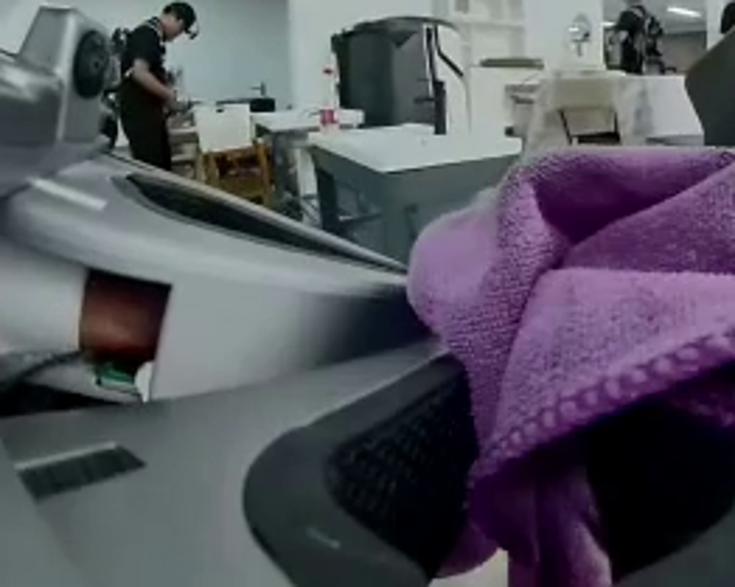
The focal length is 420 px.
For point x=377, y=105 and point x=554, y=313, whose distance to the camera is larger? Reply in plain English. Comparing point x=554, y=313 and point x=377, y=105, the more distant object is point x=377, y=105.
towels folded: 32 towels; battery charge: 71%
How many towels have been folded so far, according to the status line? 32 towels
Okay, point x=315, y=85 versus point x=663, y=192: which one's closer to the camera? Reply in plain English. Looking at point x=315, y=85 and point x=663, y=192, what sits nearer the lens is point x=663, y=192.
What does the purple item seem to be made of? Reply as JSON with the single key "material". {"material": "terry or microfibre fabric"}
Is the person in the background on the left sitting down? No, they're standing.
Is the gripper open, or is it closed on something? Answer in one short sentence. The gripper seems to be closed on a purple cloth.
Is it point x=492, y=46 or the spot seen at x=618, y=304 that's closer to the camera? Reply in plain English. When point x=492, y=46 and the spot seen at x=618, y=304 are compared by distance to the camera, the closer is the spot seen at x=618, y=304.
